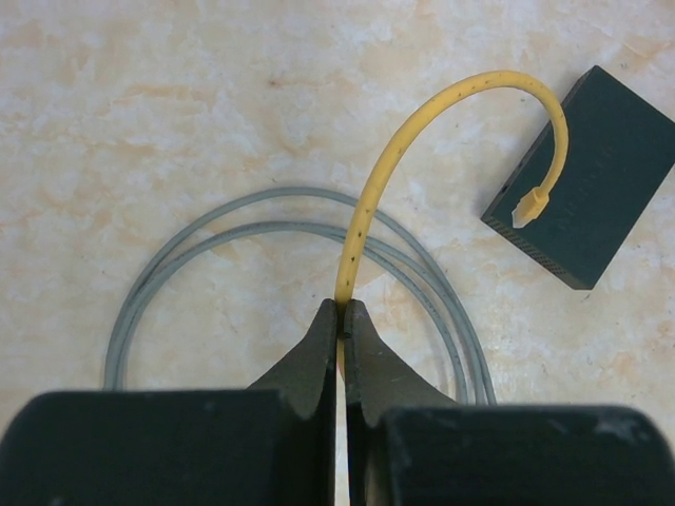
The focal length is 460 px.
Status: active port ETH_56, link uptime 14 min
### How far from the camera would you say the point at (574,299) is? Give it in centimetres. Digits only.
37.6

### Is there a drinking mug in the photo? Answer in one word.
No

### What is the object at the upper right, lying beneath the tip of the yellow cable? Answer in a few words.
A dark rectangular box

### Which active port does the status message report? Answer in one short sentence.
The active port is ETH_56.

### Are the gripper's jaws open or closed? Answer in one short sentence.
The gripper's jaws are closed.

